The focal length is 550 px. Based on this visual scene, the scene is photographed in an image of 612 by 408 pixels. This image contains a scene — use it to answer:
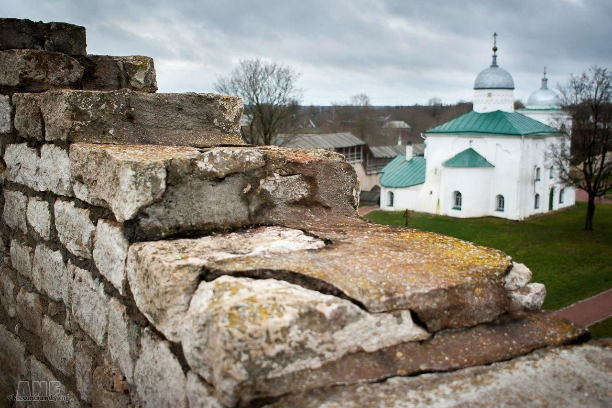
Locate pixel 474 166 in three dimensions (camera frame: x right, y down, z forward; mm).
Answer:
(8188, -1835, 26781)

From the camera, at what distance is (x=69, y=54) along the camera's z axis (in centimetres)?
325

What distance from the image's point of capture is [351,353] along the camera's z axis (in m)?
1.51

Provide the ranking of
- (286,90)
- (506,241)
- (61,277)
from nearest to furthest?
(61,277), (506,241), (286,90)

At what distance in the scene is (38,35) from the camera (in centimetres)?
329

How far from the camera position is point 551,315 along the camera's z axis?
1.83 m

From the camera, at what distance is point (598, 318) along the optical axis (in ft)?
40.6

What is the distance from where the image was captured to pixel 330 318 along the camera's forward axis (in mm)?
1495

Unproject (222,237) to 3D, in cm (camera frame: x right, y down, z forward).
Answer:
(-31, 12, 204)

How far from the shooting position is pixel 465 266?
1823 mm

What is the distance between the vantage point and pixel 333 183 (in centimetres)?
248

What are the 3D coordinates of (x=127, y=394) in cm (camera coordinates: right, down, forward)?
(-65, 70, 202)

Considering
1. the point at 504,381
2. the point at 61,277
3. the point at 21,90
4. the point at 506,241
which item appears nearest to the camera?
the point at 504,381

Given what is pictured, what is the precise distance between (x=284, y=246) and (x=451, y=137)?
27.3 m

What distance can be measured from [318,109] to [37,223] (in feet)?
249

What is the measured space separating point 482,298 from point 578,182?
79.6ft

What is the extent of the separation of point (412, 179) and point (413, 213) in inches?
78.6

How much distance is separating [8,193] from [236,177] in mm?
1709

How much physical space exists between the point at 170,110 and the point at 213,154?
869mm

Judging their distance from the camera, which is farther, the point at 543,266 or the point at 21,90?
the point at 543,266

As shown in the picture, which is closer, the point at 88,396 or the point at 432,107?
the point at 88,396

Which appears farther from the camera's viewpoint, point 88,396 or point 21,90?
point 21,90

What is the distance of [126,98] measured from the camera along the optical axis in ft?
8.78
